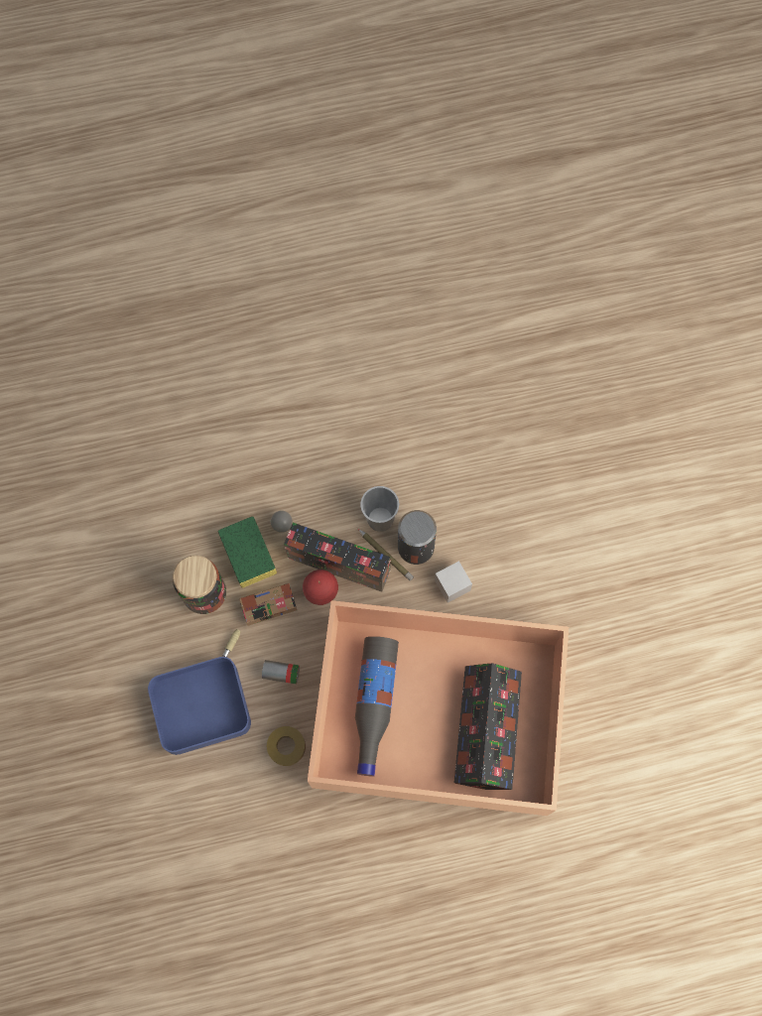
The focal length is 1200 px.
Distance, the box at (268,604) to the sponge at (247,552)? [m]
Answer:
Roughly 0.10m.
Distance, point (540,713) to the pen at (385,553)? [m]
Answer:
Roughly 0.39m.
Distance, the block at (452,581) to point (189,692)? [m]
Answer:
Roughly 0.50m.
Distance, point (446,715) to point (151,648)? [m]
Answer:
Roughly 0.53m.
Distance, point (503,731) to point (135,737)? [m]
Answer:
Roughly 0.63m.
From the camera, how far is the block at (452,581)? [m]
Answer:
I'd estimate 2.11m.
